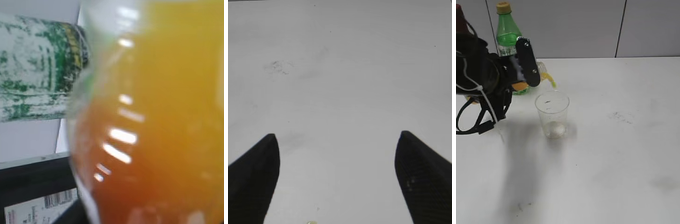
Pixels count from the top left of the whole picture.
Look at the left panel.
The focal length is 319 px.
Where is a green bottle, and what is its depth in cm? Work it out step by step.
Location: (13, 64)
Edges: (18, 16), (18, 119)
Span in the image = 119 - 16 = 103 px
Physical span ≈ 5.4 cm
Distance = focal length * physical span / span in the image = 319 * 5.4 / 103 = 16.7 cm
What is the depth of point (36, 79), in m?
0.167
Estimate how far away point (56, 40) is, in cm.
17.5
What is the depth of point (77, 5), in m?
0.368
